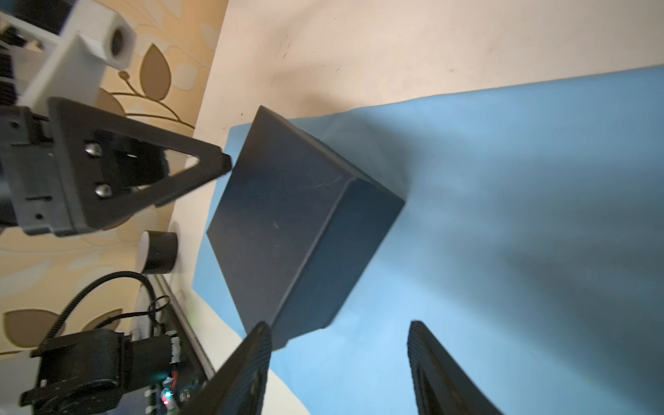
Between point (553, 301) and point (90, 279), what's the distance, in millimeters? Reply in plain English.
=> Taking depth into account, point (553, 301) and point (90, 279) are 799 millimeters apart.
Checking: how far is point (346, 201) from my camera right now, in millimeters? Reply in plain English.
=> From where the picture was taken, point (346, 201) is about 134 millimeters away.
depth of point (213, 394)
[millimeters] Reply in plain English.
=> The estimated depth of point (213, 394) from the camera is 64 millimeters.
